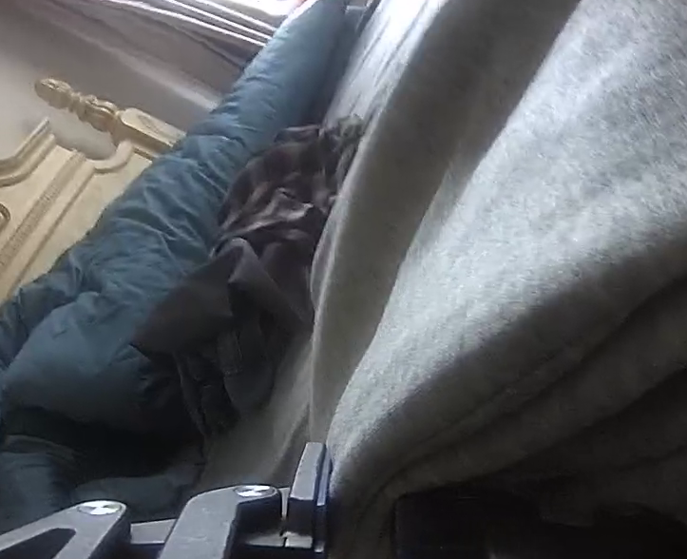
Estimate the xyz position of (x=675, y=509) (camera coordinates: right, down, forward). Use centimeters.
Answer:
(4.6, 3.2, 8.8)

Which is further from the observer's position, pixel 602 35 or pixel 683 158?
pixel 602 35

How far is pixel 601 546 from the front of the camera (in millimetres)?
80

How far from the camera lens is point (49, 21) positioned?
2.24m

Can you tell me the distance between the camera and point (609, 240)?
0.08 meters

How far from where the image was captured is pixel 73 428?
91.0 cm

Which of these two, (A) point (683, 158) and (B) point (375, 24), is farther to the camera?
(B) point (375, 24)

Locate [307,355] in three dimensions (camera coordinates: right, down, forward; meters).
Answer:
(-0.029, 0.060, 0.570)

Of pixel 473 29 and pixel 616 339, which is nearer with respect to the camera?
pixel 616 339

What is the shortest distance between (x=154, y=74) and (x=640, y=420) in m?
2.42

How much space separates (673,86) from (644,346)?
4.4cm

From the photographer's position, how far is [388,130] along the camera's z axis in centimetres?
19.5

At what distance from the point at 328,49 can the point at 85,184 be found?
0.78 meters

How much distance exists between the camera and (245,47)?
2.13 m

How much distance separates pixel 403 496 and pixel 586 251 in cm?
4.4

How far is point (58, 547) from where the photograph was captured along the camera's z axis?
75 millimetres

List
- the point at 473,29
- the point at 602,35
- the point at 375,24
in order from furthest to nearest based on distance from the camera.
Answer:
the point at 375,24 > the point at 473,29 > the point at 602,35

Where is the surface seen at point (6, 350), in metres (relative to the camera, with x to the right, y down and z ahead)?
(-0.602, 0.123, 1.169)

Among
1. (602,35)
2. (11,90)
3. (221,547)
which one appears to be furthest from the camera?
(11,90)

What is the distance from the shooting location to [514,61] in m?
0.17

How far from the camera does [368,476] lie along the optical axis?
3.84 inches

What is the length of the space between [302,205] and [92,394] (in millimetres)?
392

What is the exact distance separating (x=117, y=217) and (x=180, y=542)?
1171 millimetres
